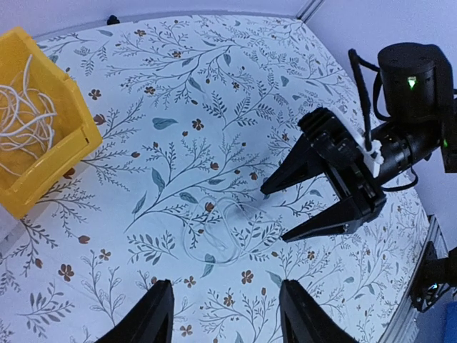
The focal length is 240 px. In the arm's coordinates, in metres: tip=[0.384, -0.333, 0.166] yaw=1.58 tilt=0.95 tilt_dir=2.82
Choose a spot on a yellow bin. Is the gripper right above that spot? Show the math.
Yellow bin: at (76, 136)
Going straight down, the gripper lands at: (162, 278)
Error right in the picture ~ -0.106 m
Error up in the picture ~ 0.121 m
Picture right, in the arm's axes = (cos(yaw), sin(yaw)) = (cos(1.58), sin(1.58)) = (-0.009, 1.000)
Picture up, in the arm's axes = (-sin(yaw), cos(yaw)) = (-1.000, -0.009)
Move = error right * picture right + error up * picture up = -0.106 * (-0.009, 1.000) + 0.121 * (-1.000, -0.009) = (-0.120, -0.107) m
Goal = tip + move = (0.384, -0.333) + (-0.120, -0.107) = (0.264, -0.440) m
Distance to move = sqrt((-0.120)**2 + (-0.107)**2) = 0.161 m
Lined up (within 0.02 m)? 0.161 >= 0.02, so no
